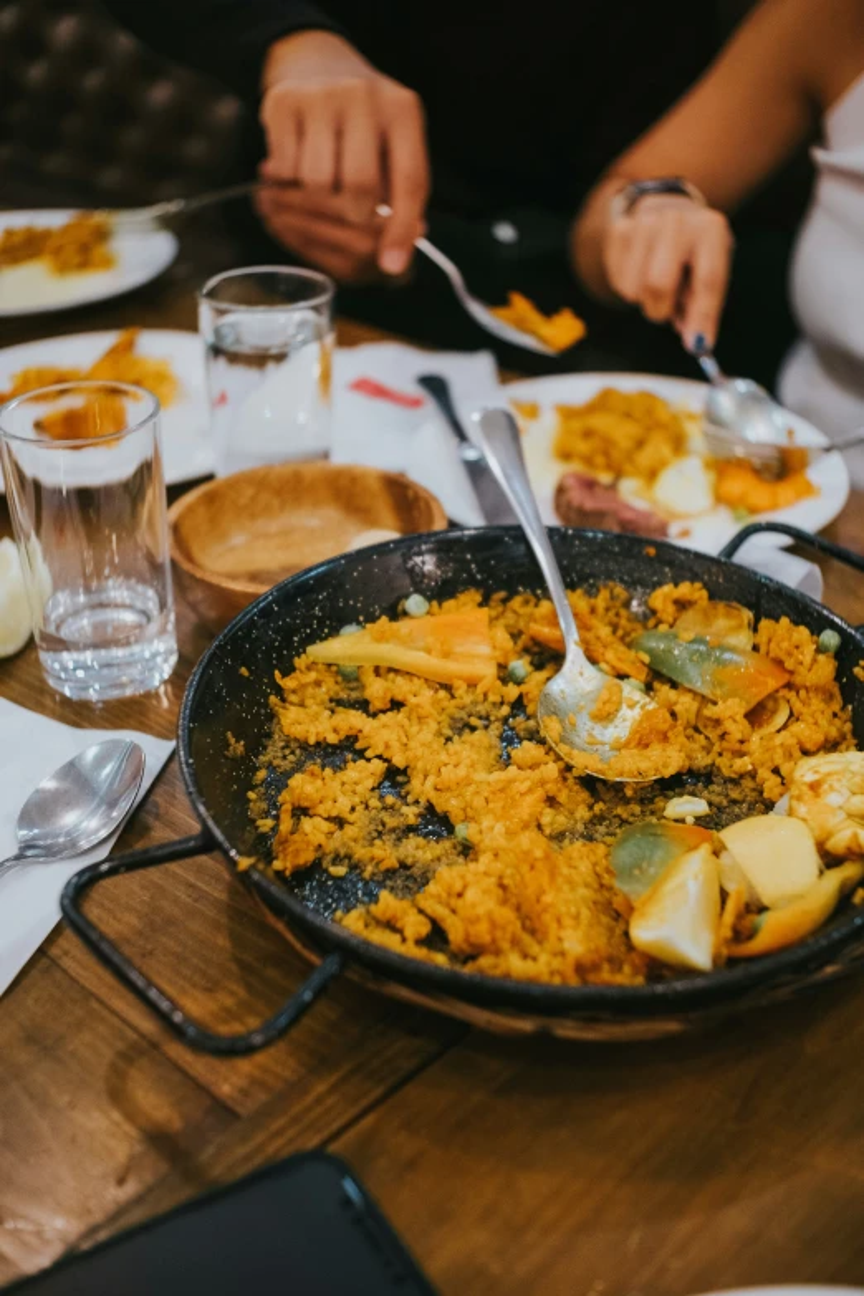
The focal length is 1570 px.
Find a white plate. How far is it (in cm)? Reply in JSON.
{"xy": [696, 401], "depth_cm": 105.6}
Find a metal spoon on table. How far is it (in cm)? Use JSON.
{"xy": [576, 667], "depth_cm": 76.6}
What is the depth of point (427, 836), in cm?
70.1
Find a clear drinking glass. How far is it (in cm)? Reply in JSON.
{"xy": [267, 364], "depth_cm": 95.8}
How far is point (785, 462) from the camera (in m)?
0.96
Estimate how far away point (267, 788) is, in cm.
71.6
